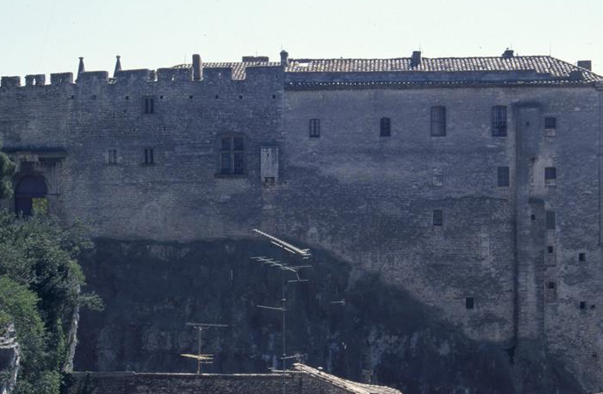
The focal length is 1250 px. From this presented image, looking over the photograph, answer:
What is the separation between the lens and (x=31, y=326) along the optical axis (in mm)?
33082

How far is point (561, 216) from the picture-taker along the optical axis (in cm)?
4396

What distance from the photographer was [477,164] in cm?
4388

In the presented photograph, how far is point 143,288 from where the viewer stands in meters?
44.2

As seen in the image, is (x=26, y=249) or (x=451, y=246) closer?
(x=26, y=249)

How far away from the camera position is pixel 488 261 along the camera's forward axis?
43.9 metres

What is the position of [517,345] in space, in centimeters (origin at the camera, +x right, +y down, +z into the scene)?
(754, 519, 4363)

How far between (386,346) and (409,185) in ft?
18.7

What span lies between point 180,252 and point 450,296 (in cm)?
972

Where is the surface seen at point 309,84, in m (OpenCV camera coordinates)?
(0.29, -3.98, 44.04)

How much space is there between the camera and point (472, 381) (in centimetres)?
4292

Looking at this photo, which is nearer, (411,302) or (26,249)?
(26,249)

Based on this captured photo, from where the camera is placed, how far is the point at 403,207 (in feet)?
145

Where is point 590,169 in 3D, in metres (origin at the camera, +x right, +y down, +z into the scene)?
(10.17, -0.96, 43.95)

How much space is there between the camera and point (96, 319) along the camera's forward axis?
43550mm

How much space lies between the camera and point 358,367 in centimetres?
4273

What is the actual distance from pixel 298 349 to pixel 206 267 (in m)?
4.58

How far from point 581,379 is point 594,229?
17.3 feet

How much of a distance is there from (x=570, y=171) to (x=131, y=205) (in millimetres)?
15701

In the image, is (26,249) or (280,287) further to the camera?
(280,287)

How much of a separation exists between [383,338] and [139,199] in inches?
398
